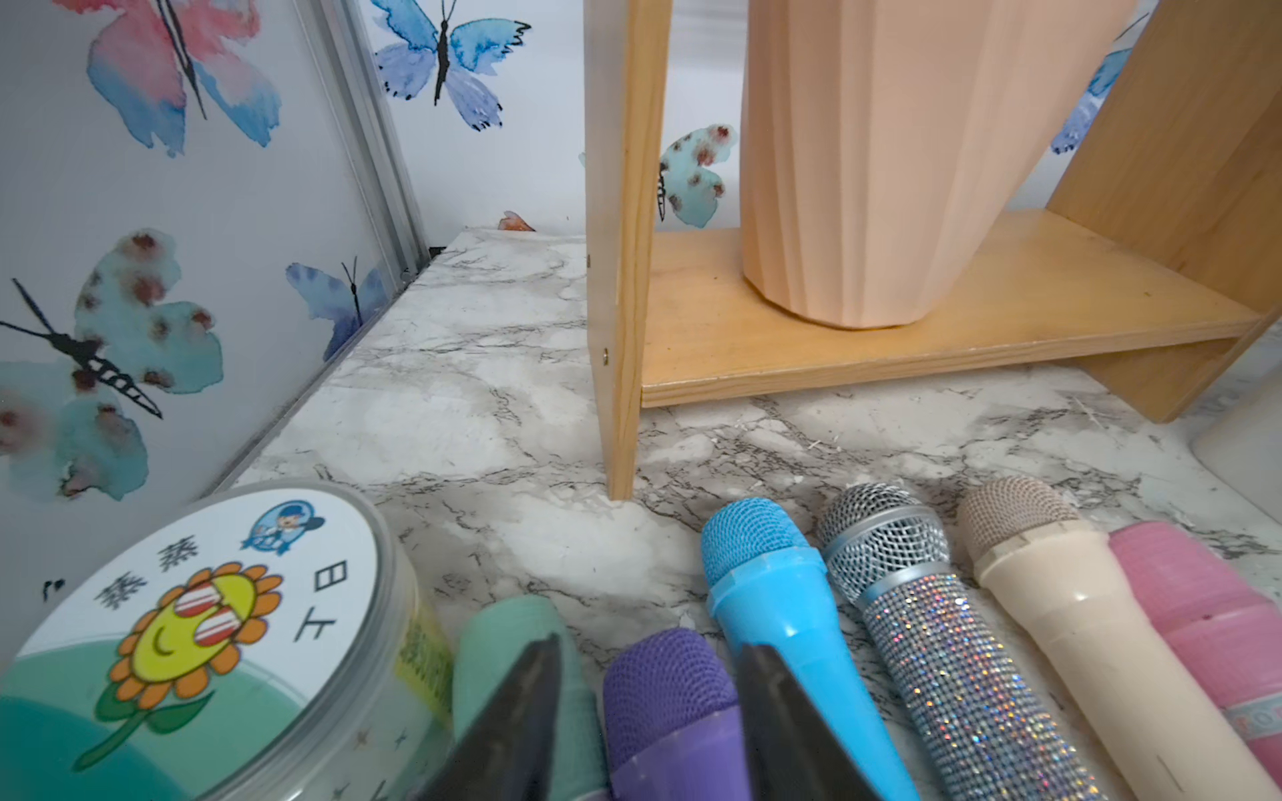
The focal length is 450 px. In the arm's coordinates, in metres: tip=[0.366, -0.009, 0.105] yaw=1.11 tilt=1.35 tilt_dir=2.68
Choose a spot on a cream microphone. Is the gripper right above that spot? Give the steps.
Cream microphone: at (1052, 574)
Going straight down, the gripper lands at: (644, 747)
Error right in the picture: about 0.160 m
Error up in the picture: about 0.056 m
Picture right, in the arm's axes = (cos(yaw), sin(yaw)) = (cos(1.11), sin(1.11)) = (0.445, 0.896)
Picture up, in the arm's axes = (-sin(yaw), cos(yaw)) = (-0.896, 0.445)
Move = error right * picture right + error up * picture up = 0.160 * (0.445, 0.896) + 0.056 * (-0.896, 0.445) = (0.021, 0.168) m
Target = tip + move = (0.366, -0.009) + (0.021, 0.168) = (0.387, 0.159) m
Distance to move = sqrt(0.021^2 + 0.168^2) = 0.169 m
Lined up (within 0.02 m)? 0.169 >= 0.02, so no
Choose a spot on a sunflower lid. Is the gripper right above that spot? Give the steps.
Sunflower lid: at (180, 660)
Going straight down, the gripper lands at: (644, 747)
Error right in the picture: about -0.105 m
Error up in the picture: about 0.003 m
Picture right, in the arm's axes = (cos(yaw), sin(yaw)) = (cos(1.11), sin(1.11)) = (0.445, 0.896)
Picture up, in the arm's axes = (-sin(yaw), cos(yaw)) = (-0.896, 0.445)
Move = error right * picture right + error up * picture up = -0.105 * (0.445, 0.896) + 0.003 * (-0.896, 0.445) = (-0.049, -0.093) m
Target = tip + move = (0.366, -0.009) + (-0.049, -0.093) = (0.317, -0.102) m
Distance to move = sqrt((-0.049)^2 + (-0.093)^2) = 0.105 m
Lined up (within 0.02 m)? 0.105 >= 0.02, so no
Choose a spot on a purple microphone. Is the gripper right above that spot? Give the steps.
Purple microphone: at (674, 727)
Going straight down, the gripper lands at: (644, 747)
Error right in the picture: about 0.009 m
Error up in the picture: about 0.004 m
Picture right, in the arm's axes = (cos(yaw), sin(yaw)) = (cos(1.11), sin(1.11)) = (0.445, 0.896)
Picture up, in the arm's axes = (-sin(yaw), cos(yaw)) = (-0.896, 0.445)
Move = error right * picture right + error up * picture up = 0.009 * (0.445, 0.896) + 0.004 * (-0.896, 0.445) = (0.000, 0.010) m
Target = tip + move = (0.366, -0.009) + (0.000, 0.010) = (0.366, 0.001) m
Distance to move = sqrt(0.000^2 + 0.010^2) = 0.010 m
Lined up (within 0.02 m)? 0.010 < 0.02, so yes
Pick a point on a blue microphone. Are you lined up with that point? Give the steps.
Blue microphone: at (772, 605)
Going straight down, the gripper lands at: (644, 747)
Error right in the picture: about 0.047 m
Error up in the picture: about 0.042 m
Picture right, in the arm's axes = (cos(yaw), sin(yaw)) = (cos(1.11), sin(1.11)) = (0.445, 0.896)
Picture up, in the arm's axes = (-sin(yaw), cos(yaw)) = (-0.896, 0.445)
Move = error right * picture right + error up * picture up = 0.047 * (0.445, 0.896) + 0.042 * (-0.896, 0.445) = (-0.017, 0.061) m
Target = tip + move = (0.366, -0.009) + (-0.017, 0.061) = (0.349, 0.052) m
Distance to move = sqrt((-0.017)^2 + 0.061^2) = 0.063 m
Lined up (within 0.02 m)? 0.063 >= 0.02, so no
